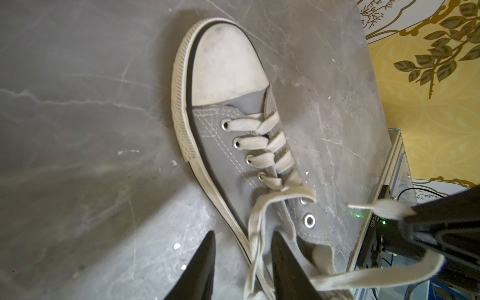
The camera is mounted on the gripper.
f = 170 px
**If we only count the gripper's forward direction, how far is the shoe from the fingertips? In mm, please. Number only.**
50

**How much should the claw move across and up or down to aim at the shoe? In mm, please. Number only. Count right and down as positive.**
(-8, -39)

